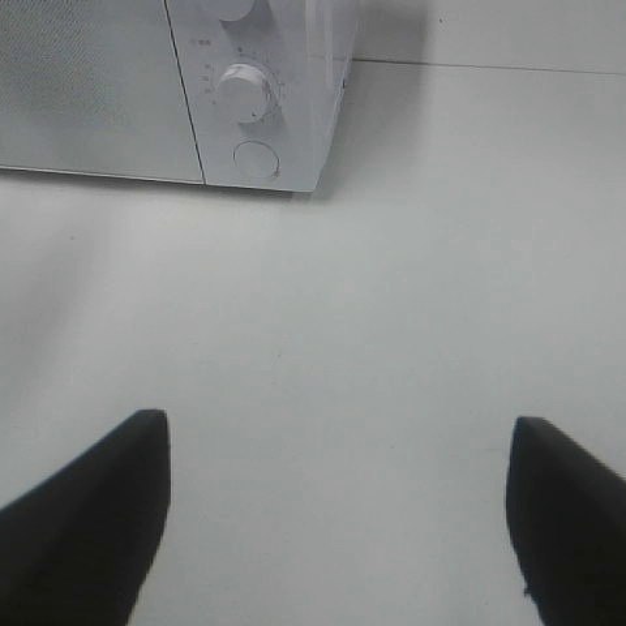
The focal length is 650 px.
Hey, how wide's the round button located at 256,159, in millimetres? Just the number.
33
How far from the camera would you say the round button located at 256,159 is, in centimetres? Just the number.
48.8
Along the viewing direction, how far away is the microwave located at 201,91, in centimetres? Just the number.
45.2
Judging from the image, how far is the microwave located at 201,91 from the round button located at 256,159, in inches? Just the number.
2.5
